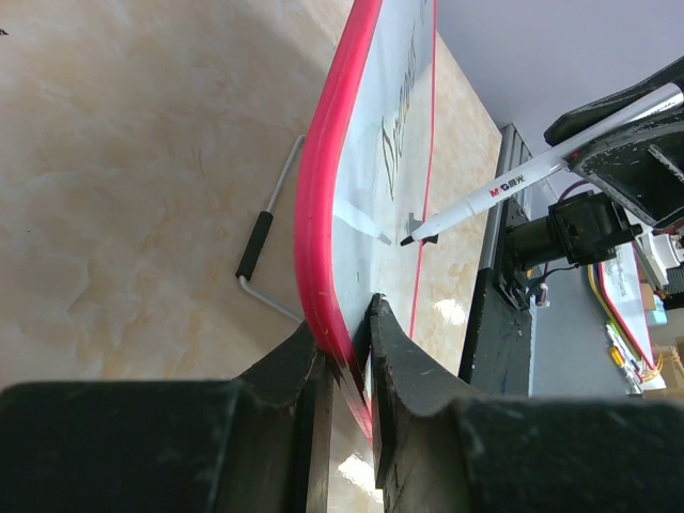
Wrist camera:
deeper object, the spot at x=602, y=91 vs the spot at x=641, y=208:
the spot at x=602, y=91
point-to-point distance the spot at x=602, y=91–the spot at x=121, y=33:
733 millimeters
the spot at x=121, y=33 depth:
252 millimeters
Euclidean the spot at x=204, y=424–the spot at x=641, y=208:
229 millimeters
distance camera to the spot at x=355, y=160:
97 millimeters
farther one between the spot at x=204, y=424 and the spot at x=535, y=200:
the spot at x=535, y=200
